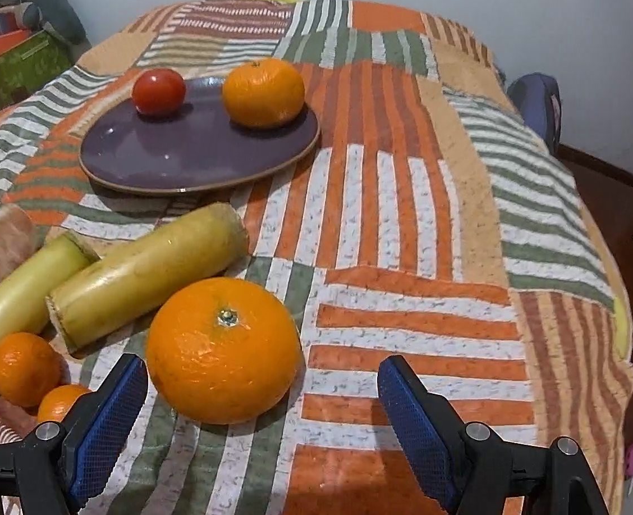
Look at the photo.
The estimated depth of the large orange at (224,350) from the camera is 4.6 in.
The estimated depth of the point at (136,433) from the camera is 4.9 in.
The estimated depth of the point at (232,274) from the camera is 7.3 in.
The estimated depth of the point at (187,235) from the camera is 6.3 in.
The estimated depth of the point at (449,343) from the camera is 6.5 in.
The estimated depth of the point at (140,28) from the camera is 17.3 in.
